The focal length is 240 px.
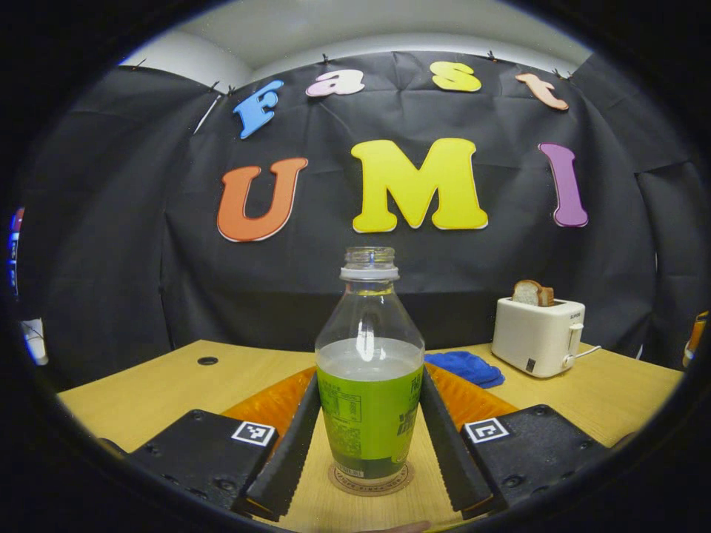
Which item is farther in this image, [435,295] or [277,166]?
[277,166]

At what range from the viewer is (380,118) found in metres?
0.565

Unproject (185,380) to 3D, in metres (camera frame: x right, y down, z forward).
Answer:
(-0.342, 0.250, 0.326)

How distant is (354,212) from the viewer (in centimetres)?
55.9

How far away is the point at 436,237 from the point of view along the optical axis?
0.519 meters

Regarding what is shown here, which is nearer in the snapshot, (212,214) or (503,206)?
(503,206)

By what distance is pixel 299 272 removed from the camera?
1.836 feet

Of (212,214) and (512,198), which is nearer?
(512,198)

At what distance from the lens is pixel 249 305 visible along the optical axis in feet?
1.900

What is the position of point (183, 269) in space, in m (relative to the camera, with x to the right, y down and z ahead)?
(-0.557, 0.008, 0.619)

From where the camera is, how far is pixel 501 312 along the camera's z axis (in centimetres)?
44.4

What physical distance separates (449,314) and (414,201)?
1.023ft

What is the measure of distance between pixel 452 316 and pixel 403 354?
0.461 meters

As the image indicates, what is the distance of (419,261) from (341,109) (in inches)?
23.37

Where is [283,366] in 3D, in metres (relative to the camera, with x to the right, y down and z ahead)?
(-0.160, 0.246, 0.456)

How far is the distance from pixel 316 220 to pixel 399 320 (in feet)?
1.646

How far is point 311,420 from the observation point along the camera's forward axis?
9.2 centimetres

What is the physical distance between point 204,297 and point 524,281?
0.846 meters

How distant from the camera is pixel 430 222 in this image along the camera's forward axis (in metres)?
0.524

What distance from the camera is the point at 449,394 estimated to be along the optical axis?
3.68 inches

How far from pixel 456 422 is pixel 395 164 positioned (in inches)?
23.77
